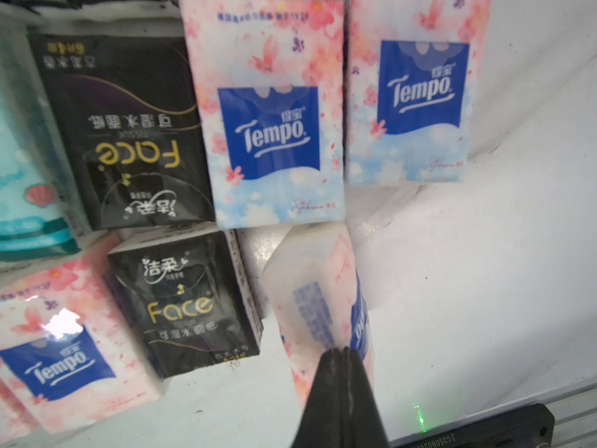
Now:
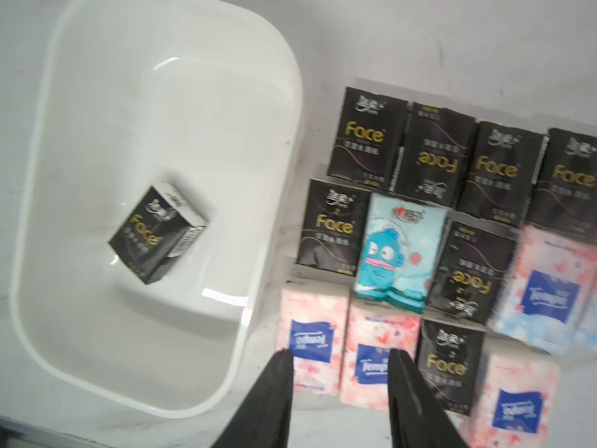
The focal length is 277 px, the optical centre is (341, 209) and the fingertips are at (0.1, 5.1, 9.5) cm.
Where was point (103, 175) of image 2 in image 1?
out of view
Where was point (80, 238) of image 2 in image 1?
out of view
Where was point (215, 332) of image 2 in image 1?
out of view
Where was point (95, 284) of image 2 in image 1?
out of view
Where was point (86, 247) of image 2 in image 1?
out of view
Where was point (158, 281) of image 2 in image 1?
out of view
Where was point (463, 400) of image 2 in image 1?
[235, 342]
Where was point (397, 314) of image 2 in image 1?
[28, 273]
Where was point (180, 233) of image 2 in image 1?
out of view
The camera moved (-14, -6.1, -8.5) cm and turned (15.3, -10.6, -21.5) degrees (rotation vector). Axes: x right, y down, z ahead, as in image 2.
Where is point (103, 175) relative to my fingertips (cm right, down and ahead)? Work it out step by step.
Match in image 1: out of view, so can't triangulate
Estimated depth ≈ 22.1 cm
Right of the camera ≈ -19.1 cm
Down from the camera ≈ -2.5 cm
From the fingertips = (right, down, depth) − fingertips = (-19.1, -2.5, 22.1) − (0.1, 5.1, 9.5) = (-19.2, -7.6, 12.6) cm
Is that point where the fingertips would close? no
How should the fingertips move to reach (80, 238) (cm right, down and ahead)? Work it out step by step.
Match in image 1: out of view, so can't triangulate
Estimated depth ≈ 21.5 cm
Right of the camera ≈ -20.3 cm
Down from the camera ≈ 2.1 cm
From the fingertips = (right, down, depth) − fingertips = (-20.3, 2.1, 21.5) − (0.1, 5.1, 9.5) = (-20.4, -3.0, 12.0) cm
Is that point where the fingertips would close? no
